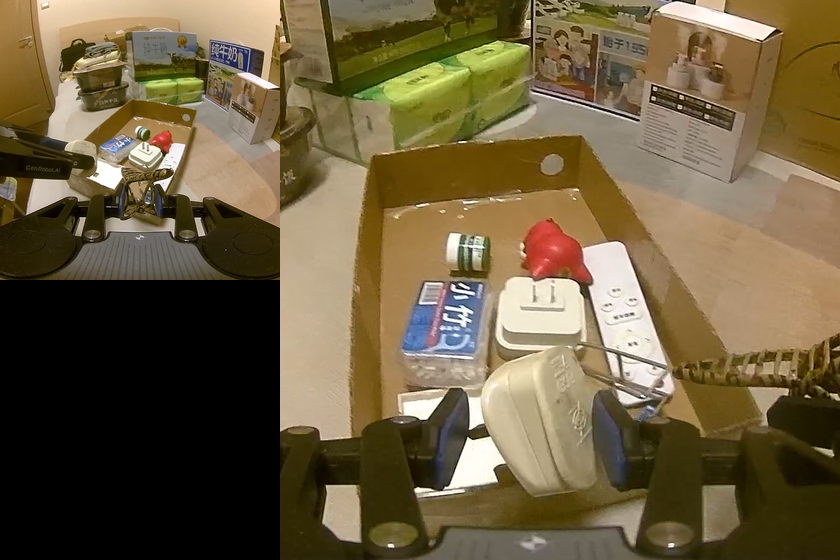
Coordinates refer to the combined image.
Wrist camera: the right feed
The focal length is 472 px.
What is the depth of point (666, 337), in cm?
33.1
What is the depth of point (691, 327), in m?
0.297
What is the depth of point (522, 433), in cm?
13.5
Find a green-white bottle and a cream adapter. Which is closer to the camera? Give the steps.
Green-white bottle: at (467, 251), depth ~ 37.8 cm
Cream adapter: at (542, 422), depth ~ 13.4 cm
Compare the depths: 13.4 < 37.8
Answer: cream adapter
